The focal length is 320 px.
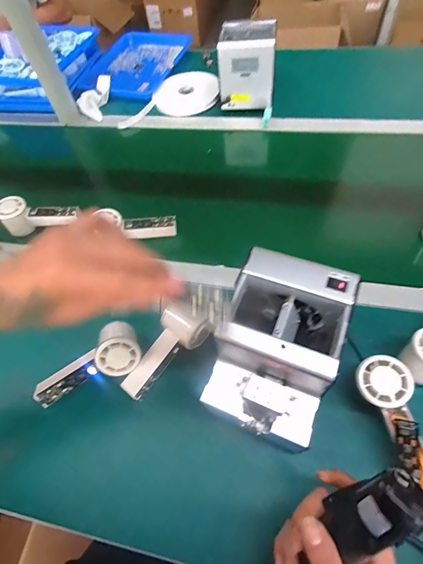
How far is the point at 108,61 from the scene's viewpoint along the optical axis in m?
1.021

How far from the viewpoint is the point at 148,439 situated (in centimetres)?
45.0

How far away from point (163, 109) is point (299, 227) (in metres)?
0.531

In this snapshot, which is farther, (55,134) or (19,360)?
(55,134)

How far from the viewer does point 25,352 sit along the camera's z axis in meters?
0.489

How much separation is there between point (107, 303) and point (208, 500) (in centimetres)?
31.1

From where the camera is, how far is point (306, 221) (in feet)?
2.009

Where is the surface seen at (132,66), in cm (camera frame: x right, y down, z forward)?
(-24.5, -67.1, 98.4)

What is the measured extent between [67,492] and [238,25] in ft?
3.151

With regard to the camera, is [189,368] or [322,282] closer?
[322,282]

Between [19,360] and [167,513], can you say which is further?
[19,360]

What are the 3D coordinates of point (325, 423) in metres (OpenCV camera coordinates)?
(0.144, 0.178, 0.398)

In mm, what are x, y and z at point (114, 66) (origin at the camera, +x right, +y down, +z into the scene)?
(-305, -681, 997)

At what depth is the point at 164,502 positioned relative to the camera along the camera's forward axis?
0.417 meters

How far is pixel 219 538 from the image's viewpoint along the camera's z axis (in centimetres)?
38.7

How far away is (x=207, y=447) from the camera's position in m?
0.435

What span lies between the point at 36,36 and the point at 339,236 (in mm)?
794

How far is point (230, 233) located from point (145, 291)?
0.388 meters

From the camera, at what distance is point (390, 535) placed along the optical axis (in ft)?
0.715

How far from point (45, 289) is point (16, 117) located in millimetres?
986

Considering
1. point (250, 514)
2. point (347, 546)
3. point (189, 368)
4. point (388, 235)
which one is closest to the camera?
point (347, 546)

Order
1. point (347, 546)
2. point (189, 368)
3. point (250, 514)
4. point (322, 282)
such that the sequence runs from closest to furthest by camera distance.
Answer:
1. point (347, 546)
2. point (322, 282)
3. point (250, 514)
4. point (189, 368)

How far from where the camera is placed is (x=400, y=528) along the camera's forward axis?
216mm
